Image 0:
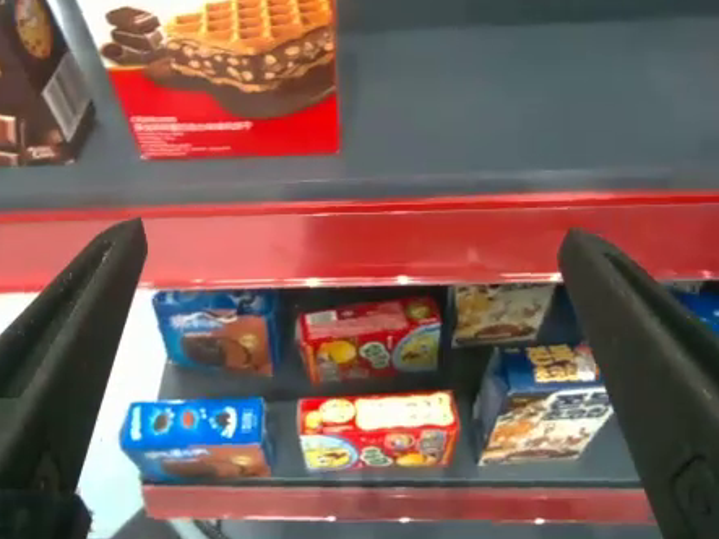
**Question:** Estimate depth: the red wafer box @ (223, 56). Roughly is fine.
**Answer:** approximately 20 cm

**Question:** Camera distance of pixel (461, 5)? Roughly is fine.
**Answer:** approximately 32 cm

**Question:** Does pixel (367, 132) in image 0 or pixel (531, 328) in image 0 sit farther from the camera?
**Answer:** pixel (531, 328) in image 0

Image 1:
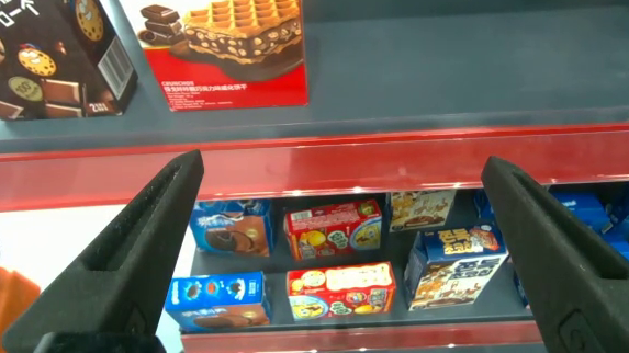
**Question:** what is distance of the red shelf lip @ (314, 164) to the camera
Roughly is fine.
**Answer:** approximately 23 cm

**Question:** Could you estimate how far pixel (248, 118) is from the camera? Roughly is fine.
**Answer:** approximately 23 cm

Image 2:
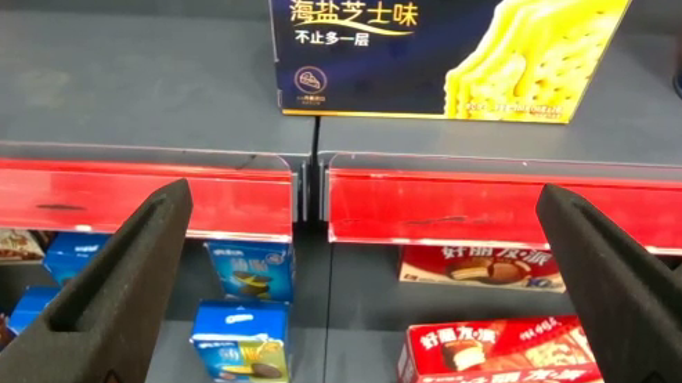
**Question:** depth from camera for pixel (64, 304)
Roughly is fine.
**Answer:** approximately 8 cm

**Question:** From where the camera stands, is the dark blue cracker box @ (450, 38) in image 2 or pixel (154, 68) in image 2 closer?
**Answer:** the dark blue cracker box @ (450, 38) in image 2

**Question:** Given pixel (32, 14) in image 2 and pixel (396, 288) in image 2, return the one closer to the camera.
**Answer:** pixel (32, 14) in image 2

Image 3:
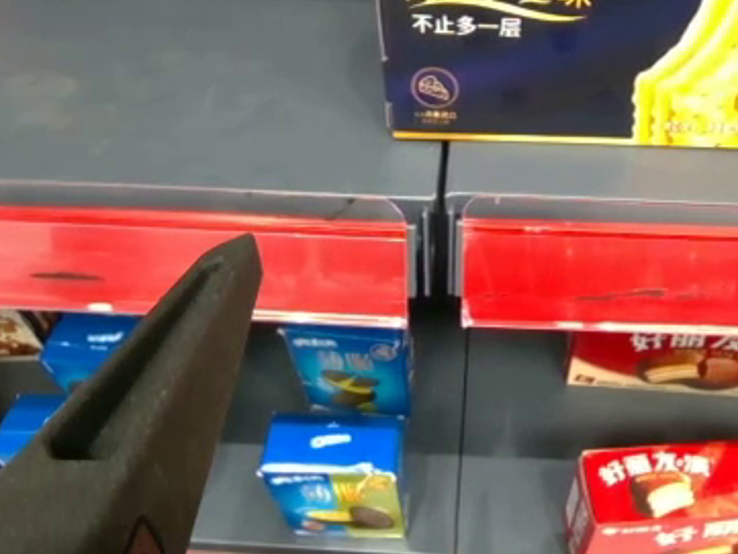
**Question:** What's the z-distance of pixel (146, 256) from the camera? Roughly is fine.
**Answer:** approximately 25 cm

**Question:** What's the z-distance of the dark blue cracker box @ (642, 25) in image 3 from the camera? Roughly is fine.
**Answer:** approximately 20 cm

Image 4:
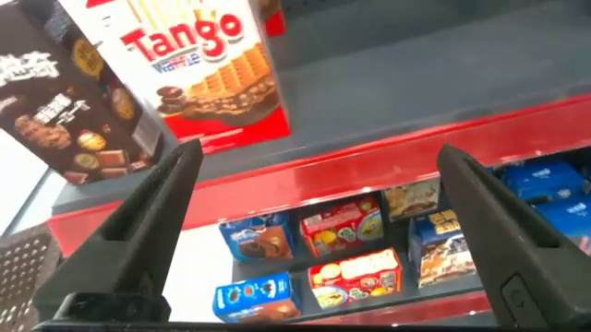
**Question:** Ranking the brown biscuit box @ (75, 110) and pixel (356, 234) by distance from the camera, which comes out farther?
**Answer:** pixel (356, 234)

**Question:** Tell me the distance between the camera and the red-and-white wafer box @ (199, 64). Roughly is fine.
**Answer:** approximately 20 cm

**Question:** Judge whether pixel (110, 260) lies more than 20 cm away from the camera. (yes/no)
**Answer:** no

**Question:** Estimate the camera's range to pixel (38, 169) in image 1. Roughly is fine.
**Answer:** approximately 22 cm

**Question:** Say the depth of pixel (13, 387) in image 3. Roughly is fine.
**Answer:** approximately 66 cm

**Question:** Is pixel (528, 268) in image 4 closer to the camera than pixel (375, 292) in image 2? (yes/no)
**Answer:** yes

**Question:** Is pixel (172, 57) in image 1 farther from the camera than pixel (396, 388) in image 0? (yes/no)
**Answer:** no

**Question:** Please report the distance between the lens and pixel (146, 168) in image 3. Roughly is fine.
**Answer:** approximately 26 cm

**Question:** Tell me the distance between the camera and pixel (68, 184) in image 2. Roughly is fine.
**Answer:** approximately 24 cm

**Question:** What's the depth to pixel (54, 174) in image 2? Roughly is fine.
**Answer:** approximately 23 cm

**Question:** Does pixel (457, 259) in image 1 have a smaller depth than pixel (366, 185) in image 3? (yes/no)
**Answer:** no

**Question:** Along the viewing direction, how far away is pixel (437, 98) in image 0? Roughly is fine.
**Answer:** approximately 27 cm

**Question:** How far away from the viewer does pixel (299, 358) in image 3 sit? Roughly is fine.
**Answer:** approximately 56 cm

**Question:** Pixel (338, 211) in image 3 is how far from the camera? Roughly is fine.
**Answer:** approximately 24 cm

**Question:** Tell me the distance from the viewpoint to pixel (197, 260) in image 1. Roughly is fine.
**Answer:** approximately 59 cm

